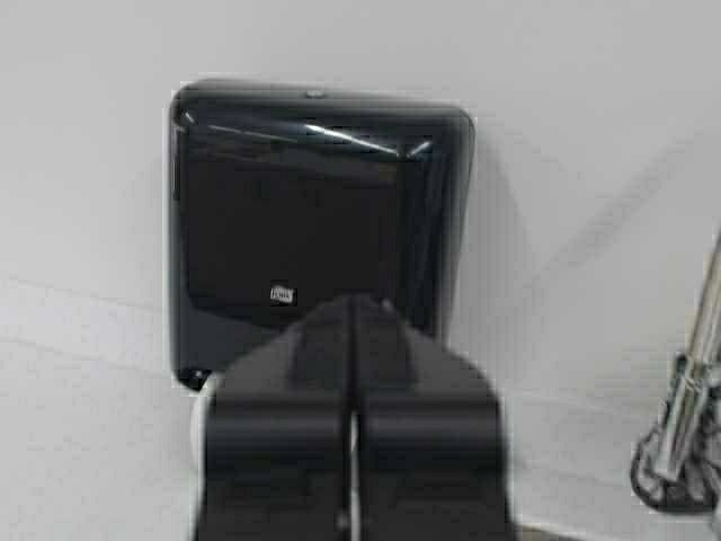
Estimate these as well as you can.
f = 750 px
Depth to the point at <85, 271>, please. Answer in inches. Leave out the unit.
40.1
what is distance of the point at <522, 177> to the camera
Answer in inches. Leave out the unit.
31.6
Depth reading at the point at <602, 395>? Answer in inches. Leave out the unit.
33.6
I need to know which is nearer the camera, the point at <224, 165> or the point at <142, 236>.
point at <224, 165>
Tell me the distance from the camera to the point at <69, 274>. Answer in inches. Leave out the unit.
40.5
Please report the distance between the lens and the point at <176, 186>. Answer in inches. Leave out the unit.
28.8
